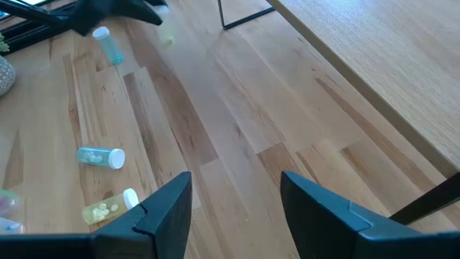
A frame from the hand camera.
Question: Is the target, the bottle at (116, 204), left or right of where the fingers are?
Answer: Left

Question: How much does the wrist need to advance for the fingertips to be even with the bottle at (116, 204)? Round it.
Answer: About 16 centimeters

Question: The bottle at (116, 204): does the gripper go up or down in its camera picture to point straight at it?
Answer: Down

